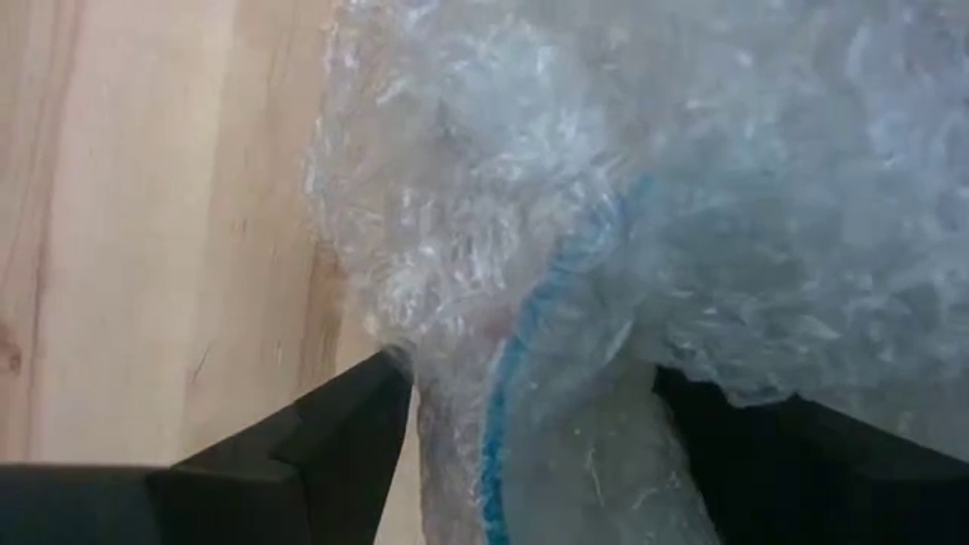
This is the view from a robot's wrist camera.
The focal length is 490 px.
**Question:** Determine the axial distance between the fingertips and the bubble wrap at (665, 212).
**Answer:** 0.5 cm

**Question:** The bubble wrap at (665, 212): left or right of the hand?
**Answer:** right

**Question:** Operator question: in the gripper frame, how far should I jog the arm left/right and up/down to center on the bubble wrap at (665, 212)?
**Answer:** right by 2.7 cm / up by 3.2 cm

